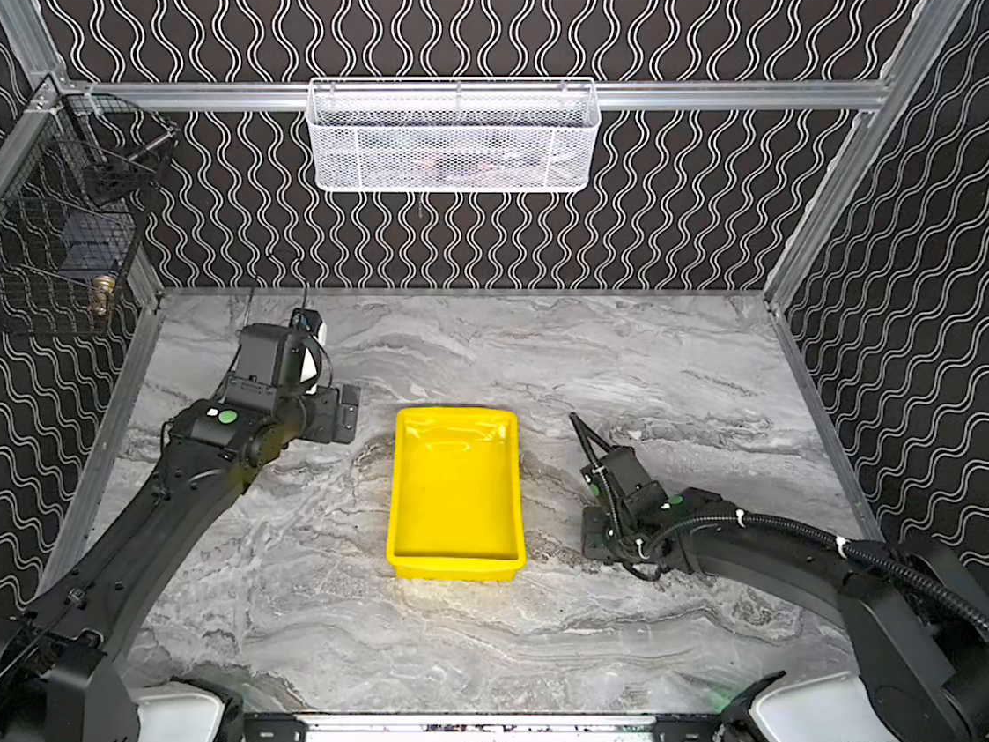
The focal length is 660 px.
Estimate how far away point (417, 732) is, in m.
0.786
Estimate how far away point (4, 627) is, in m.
0.417
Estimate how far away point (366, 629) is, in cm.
85.8
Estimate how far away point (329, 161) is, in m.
0.899
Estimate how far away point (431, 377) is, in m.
1.107
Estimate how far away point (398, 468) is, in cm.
92.2
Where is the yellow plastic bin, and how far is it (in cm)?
(457, 512), 93.0 cm
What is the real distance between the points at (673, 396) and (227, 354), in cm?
75.9
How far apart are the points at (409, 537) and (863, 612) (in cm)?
58.4
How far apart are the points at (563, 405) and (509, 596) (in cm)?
32.9
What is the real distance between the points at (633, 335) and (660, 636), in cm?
51.9
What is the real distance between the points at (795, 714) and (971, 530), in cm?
41.1
